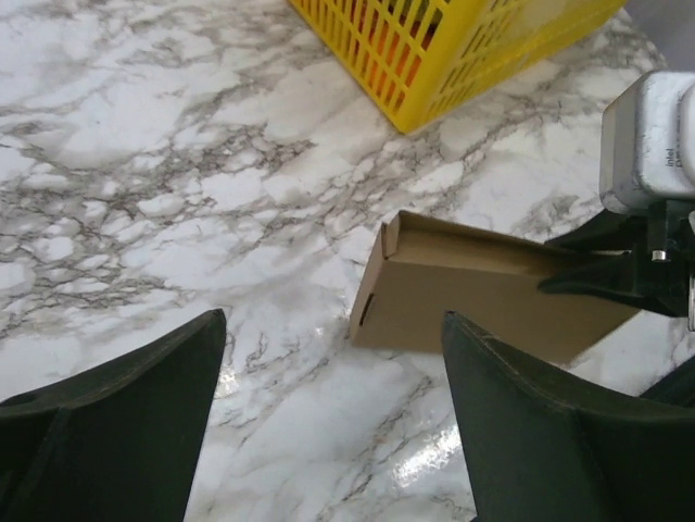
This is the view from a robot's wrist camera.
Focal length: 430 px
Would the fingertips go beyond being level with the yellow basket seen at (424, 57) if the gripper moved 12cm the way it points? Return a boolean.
false
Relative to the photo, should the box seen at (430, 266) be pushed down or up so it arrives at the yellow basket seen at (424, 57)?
up
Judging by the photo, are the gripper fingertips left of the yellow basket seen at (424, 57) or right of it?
left
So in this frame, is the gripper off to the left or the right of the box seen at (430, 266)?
left
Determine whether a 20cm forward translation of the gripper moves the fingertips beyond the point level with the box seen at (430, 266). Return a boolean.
true
